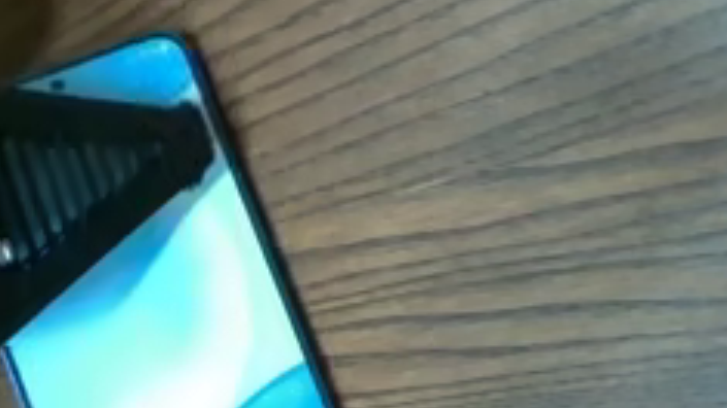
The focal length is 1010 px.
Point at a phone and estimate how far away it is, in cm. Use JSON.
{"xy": [165, 372], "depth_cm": 27.7}
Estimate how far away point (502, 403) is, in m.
0.26
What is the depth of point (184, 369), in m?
0.28
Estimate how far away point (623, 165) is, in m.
0.24
